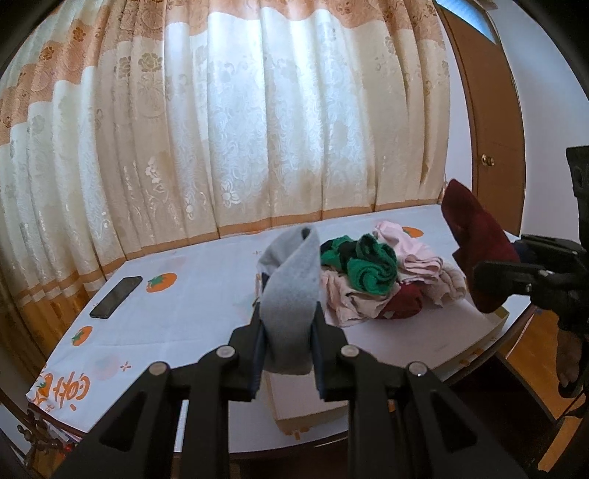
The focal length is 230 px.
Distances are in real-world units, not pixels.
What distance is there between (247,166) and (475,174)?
106.8cm

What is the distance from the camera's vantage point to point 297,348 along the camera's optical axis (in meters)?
0.097

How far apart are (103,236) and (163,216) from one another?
0.232 m

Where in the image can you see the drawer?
(493, 324)

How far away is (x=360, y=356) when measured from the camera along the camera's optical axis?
0.240 ft

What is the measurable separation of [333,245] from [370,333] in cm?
12.6

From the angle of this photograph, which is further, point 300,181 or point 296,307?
point 300,181

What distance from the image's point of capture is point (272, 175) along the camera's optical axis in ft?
1.957

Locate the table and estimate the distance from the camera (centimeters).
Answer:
(184, 306), 35.4 centimeters

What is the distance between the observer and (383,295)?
9.44 inches

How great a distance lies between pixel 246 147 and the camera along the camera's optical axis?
0.549 meters

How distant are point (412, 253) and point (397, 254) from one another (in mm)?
24

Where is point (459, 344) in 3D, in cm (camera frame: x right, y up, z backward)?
(20.5, -11.1, -19.4)

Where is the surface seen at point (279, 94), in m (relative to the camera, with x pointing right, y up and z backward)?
(-0.023, 0.419, -0.495)

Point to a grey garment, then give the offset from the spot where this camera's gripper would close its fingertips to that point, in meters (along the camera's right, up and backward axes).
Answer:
(291, 291), offset (0.002, 0.017, 0.034)

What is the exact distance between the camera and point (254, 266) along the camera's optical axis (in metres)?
0.464

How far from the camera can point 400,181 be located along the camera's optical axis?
2.196ft

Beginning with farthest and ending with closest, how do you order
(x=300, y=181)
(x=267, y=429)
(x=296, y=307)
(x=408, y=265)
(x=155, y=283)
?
(x=300, y=181) > (x=155, y=283) > (x=408, y=265) > (x=267, y=429) > (x=296, y=307)

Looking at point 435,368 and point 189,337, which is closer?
point 435,368

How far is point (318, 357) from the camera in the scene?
79 mm
